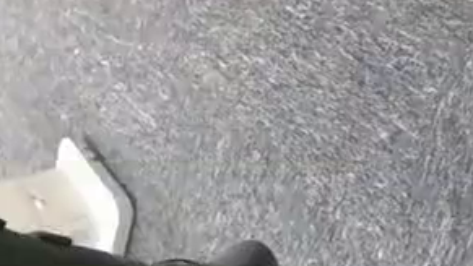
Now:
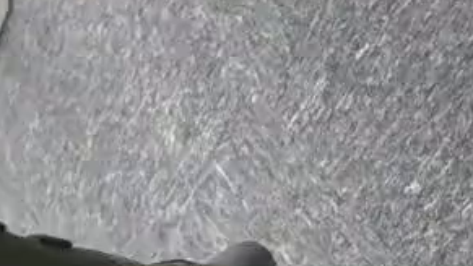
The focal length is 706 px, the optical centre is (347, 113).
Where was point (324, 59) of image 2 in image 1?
[445, 196]
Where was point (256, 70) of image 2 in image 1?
[377, 224]
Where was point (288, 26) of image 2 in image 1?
[402, 171]
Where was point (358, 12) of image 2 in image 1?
[470, 139]
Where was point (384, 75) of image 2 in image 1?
out of view
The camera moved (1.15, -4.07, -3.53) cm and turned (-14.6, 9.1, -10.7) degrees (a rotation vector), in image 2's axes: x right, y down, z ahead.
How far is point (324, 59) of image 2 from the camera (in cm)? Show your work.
In image 1: (445, 196)
Lens distortion: small
Corrected for the turn = (445, 196) rotated by (14.6, -9.1, 10.7) degrees = (332, 22)
Shift in y = 22 - 59 = -37 px
Pixels from centre = 22 - 113 = -91 px
Depth = (focal length * move down - pixels from centre * move ahead) / shift = (706 * (-4.07) - (-91) * (-3.53)) / (-37) = (-2873.42 - 321.23) / (-37) = -3194.65 / (-37) = 86.3 cm
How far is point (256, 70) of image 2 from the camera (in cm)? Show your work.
In image 1: (377, 224)
Lens distortion: small
Corrected for the turn = (377, 224) rotated by (14.6, -9.1, 10.7) degrees = (260, 37)
Shift in y = 37 - 70 = -33 px
Pixels from centre = 37 - 113 = -76 px
Depth = (focal length * move down - pixels from centre * move ahead) / shift = (706 * (-4.07) - (-76) * (-3.53)) / (-33) = (-2873.42 - 268.28) / (-33) = -3141.7 / (-33) = 95.2 cm
